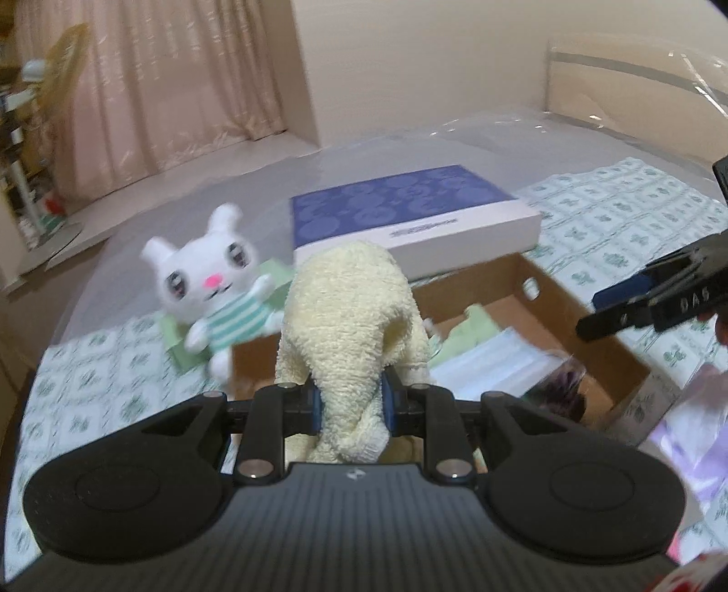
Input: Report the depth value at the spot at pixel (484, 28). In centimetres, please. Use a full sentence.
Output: The camera sees the spot at pixel (484, 28) at a depth of 108.1 centimeters.
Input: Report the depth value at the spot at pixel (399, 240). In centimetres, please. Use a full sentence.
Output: The camera sees the spot at pixel (399, 240) at a depth of 43.4 centimeters.
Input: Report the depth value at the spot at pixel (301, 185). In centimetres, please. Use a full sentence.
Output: The camera sees the spot at pixel (301, 185) at a depth of 83.5 centimeters.
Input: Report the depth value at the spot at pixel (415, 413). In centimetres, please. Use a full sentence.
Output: The camera sees the spot at pixel (415, 413) at a depth of 9.1 centimeters.
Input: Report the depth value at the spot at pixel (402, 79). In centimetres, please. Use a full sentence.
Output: The camera sees the spot at pixel (402, 79) at a depth of 111.8 centimeters.
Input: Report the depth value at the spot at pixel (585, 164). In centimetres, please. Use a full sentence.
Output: The camera sees the spot at pixel (585, 164) at a depth of 74.4 centimeters.
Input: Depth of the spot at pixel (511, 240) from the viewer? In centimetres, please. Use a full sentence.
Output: Relative to the camera, the spot at pixel (511, 240) sits at a depth of 45.1 centimeters.
